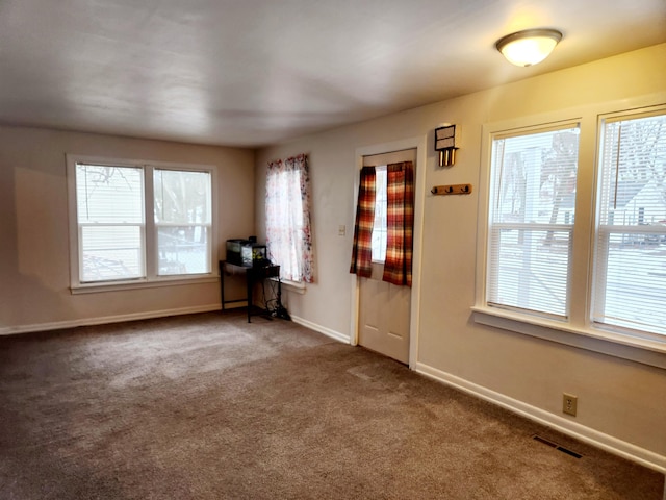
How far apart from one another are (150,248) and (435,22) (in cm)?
466

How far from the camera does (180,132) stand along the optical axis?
16.3ft

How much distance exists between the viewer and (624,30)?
2.12 m

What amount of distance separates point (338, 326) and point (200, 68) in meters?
3.01

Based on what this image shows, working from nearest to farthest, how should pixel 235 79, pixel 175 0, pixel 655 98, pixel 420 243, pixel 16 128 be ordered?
pixel 175 0 < pixel 655 98 < pixel 235 79 < pixel 420 243 < pixel 16 128

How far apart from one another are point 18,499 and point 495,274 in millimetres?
3170

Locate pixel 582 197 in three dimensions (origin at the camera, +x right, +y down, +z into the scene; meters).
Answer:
(1.56, -0.33, 2.59)

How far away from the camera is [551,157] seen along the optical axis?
110 inches

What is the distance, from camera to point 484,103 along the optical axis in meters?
3.15

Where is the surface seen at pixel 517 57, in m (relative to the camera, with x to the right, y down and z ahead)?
(1.01, -1.05, 2.27)

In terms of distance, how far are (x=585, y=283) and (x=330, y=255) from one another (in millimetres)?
2732

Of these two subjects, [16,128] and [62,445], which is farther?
[16,128]

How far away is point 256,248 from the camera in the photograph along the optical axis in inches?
219

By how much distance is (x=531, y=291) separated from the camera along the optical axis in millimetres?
2924

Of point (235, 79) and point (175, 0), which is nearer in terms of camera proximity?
point (175, 0)

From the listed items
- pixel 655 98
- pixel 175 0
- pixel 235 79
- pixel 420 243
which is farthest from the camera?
pixel 420 243

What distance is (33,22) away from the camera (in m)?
2.09

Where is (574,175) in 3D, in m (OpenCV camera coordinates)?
(1.55, -0.48, 2.65)

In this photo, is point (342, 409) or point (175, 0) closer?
point (175, 0)

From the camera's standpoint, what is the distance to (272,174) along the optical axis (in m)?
5.70

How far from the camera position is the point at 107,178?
5.20 metres

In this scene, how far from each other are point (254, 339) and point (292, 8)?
139 inches

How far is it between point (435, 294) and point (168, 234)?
12.6 ft
